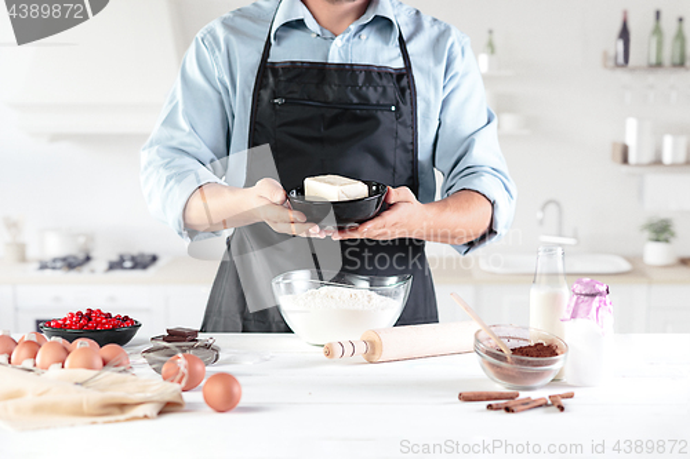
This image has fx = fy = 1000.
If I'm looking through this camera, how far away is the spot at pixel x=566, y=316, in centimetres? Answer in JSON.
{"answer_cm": 143.5}
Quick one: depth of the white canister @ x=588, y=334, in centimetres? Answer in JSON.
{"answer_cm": 141.5}
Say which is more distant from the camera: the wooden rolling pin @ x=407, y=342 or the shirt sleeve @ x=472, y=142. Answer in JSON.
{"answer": "shirt sleeve"}
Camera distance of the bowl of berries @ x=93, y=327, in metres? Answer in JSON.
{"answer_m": 1.573}
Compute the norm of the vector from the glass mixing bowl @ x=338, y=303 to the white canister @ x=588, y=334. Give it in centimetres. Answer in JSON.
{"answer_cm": 38.6}
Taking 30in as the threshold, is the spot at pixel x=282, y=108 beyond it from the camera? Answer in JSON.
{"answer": true}
